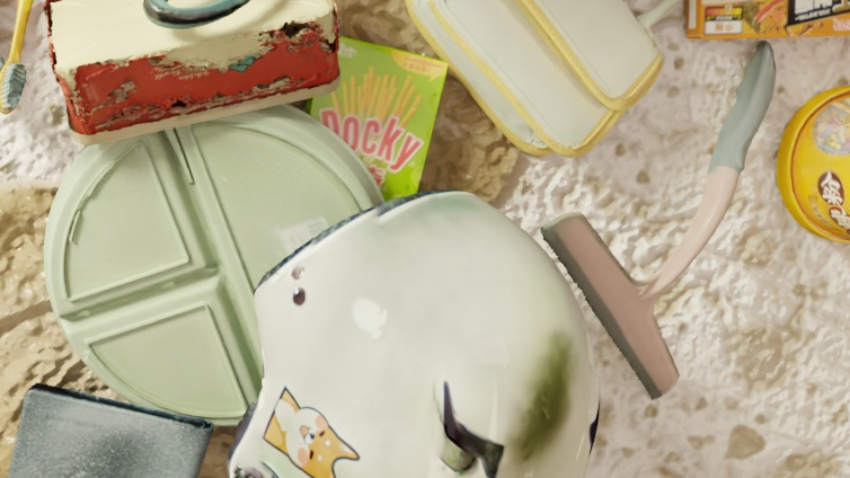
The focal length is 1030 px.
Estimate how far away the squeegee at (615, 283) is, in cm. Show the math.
Edge pixels: (546, 243), (773, 50)
Physical size ≈ 20.5 cm
Size in the image = √((773 - 546)² + (243 - 50)²) = 298 px
Depth = focal length × physical size / size in the image = 1030 × 20.5 / 298 = 70.9 cm
